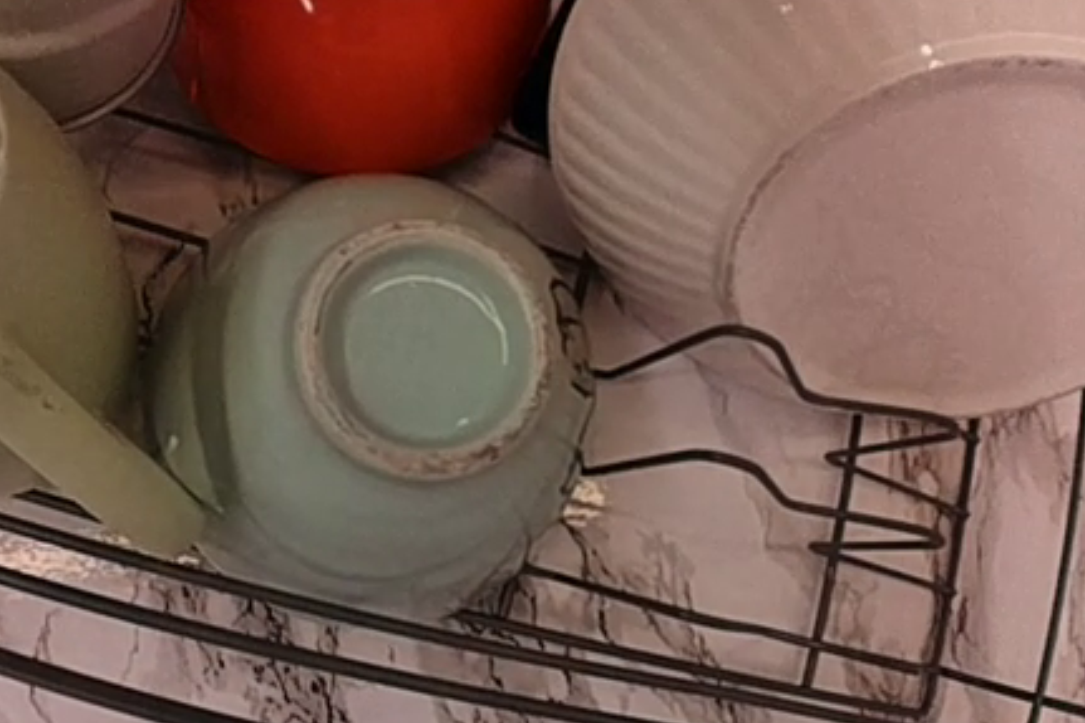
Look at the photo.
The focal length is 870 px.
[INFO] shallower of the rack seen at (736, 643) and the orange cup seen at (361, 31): orange cup
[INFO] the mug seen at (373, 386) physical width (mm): 101
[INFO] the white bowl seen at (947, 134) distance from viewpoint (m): 0.14
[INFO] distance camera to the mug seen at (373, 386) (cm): 17
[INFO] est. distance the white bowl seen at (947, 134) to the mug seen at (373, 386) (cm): 12
